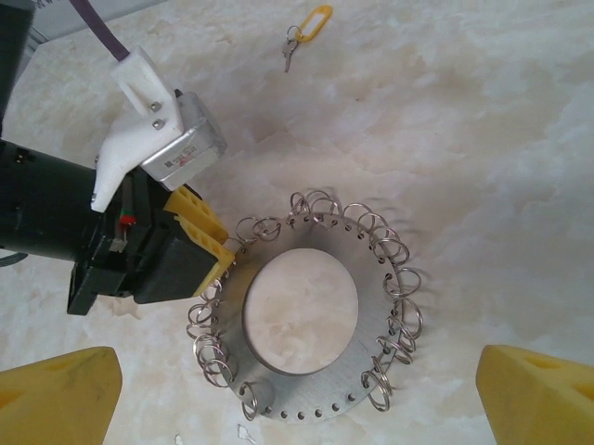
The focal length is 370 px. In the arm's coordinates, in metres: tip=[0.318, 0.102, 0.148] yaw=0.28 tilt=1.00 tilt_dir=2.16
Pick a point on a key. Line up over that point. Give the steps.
Key: at (290, 49)
Going straight down, the gripper lands at: (405, 391)
Gap right in the image: about -0.067 m
Gap up in the image: about 0.315 m
Image right, in the arm's axes = (cos(yaw), sin(yaw)) = (cos(0.28), sin(0.28)) = (0.961, 0.276)
Image up, in the arm's axes = (-sin(yaw), cos(yaw)) = (-0.276, 0.961)
Move = gap right * image right + gap up * image up = -0.067 * (0.961, 0.276) + 0.315 * (-0.276, 0.961) = (-0.151, 0.284) m
Goal = tip + move = (0.318, 0.102) + (-0.151, 0.284) = (0.167, 0.386) m
Distance to move = sqrt((-0.151)^2 + 0.284^2) = 0.322 m
Lined up already (within 0.02 m)? 0.322 >= 0.02, so no
